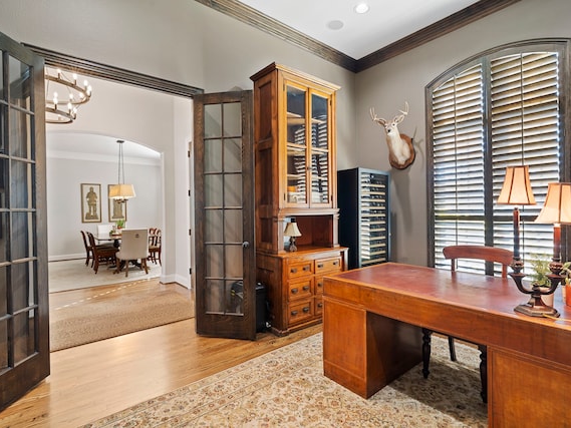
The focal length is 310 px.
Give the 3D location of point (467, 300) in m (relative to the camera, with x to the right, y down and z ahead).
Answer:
(0.99, 0.47, 1.63)

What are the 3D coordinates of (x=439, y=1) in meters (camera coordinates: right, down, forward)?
(1.59, -2.20, 3.12)

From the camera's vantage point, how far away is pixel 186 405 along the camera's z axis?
79.2 inches

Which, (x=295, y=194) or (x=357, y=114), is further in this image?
(x=357, y=114)

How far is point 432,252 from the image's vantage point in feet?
11.9

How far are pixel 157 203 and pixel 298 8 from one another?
27.9ft

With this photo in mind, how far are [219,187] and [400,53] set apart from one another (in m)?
2.90

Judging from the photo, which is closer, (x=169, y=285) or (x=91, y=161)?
(x=169, y=285)

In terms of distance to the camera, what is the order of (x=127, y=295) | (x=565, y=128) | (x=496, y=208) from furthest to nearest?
(x=127, y=295)
(x=496, y=208)
(x=565, y=128)

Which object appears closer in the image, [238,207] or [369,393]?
[369,393]

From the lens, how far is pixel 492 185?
3093 mm

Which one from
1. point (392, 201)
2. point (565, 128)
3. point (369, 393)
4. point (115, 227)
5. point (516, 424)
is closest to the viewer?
point (516, 424)

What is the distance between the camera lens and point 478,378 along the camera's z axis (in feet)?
7.29

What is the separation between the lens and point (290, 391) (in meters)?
2.13

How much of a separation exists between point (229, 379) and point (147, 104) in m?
4.84

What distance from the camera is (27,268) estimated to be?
7.50 feet

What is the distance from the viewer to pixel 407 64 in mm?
3835

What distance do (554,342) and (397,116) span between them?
308 centimetres

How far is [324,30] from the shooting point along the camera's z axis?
3698 mm

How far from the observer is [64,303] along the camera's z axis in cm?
443

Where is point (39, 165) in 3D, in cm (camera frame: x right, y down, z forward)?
(-179, -35, 234)

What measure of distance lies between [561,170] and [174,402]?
362cm

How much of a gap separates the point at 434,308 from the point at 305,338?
1.65 m
